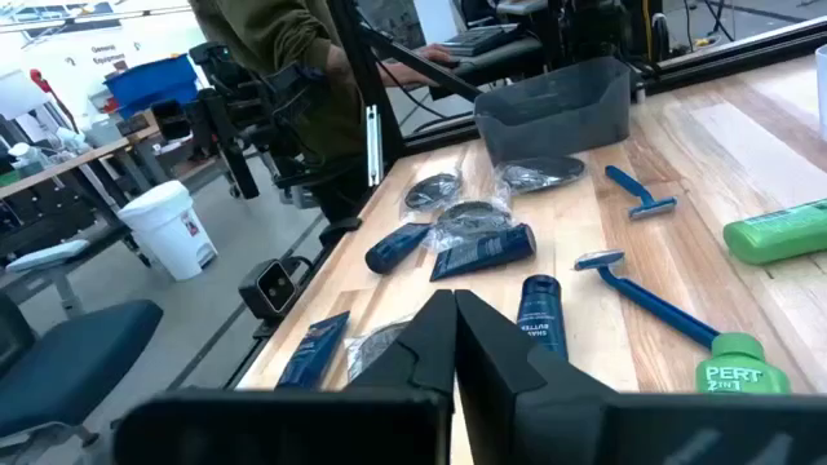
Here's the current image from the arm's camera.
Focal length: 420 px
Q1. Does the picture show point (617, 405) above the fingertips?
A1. no

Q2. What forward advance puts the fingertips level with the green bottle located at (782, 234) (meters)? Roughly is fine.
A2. 0.17 metres

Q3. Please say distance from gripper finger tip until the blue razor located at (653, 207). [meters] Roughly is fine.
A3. 0.34 metres

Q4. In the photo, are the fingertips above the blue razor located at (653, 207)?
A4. no

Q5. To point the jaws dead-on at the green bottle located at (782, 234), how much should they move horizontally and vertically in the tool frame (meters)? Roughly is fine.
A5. right: 0.24 metres; down: 0.04 metres

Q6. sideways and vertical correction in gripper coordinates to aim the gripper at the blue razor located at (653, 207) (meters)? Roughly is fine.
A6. right: 0.21 metres; down: 0.05 metres

